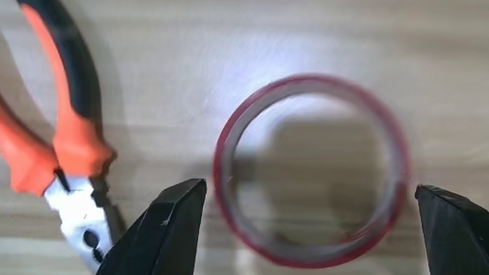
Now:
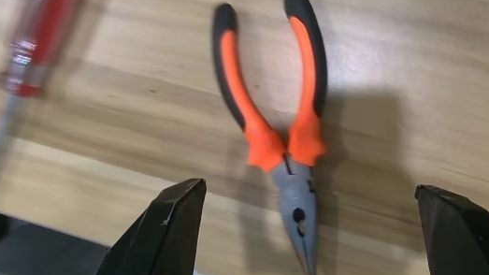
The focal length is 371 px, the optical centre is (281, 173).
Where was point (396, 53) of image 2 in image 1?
[166, 30]
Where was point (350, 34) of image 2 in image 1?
[109, 18]
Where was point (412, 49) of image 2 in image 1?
[182, 22]
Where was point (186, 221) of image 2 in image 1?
on the gripper
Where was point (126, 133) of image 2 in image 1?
out of view
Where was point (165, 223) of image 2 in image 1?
on the gripper
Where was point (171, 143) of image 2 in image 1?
out of view
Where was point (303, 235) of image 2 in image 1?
[100, 260]
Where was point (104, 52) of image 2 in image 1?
out of view
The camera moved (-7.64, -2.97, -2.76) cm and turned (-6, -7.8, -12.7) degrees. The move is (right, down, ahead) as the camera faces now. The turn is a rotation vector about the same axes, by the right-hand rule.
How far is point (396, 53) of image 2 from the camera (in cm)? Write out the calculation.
Match in image 1: (166, 30)
Lens distortion: small
Corrected for the turn = (166, 30) rotated by (6, 7.8, 12.7) degrees = (254, -29)
Parallax in x = 254 - 396 = -142 px
Pixels from centre = 254 - 281 = -27 px
Depth = (focal length × move right - pixels from centre × move ahead) / parallax = (371 × (-7.64) - (-27) × (-2.76)) / (-142) = (-2834.44 - 74.52) / (-142) = -2908.96 / (-142) = 20.5 cm
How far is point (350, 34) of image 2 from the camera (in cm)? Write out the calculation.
Match in image 1: (109, 18)
Lens distortion: small
Corrected for the turn = (109, 18) rotated by (6, 7.8, 12.7) degrees = (201, -51)
Parallax in x = 201 - 350 = -149 px
Pixels from centre = 201 - 281 = -80 px
Depth = (focal length × move right - pixels from centre × move ahead) / parallax = (371 × (-7.64) - (-80) × (-2.76)) / (-149) = (-2834.44 - 220.8) / (-149) = -3055.24 / (-149) = 20.5 cm
